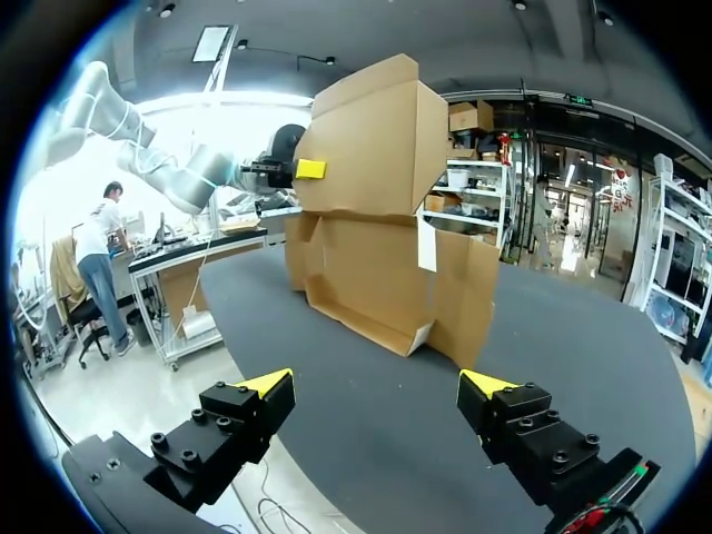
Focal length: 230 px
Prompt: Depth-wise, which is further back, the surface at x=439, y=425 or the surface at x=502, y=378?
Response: The surface at x=502, y=378

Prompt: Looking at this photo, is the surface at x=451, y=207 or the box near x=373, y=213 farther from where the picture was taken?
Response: The surface at x=451, y=207

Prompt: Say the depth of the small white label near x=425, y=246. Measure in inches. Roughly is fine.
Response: 8 in

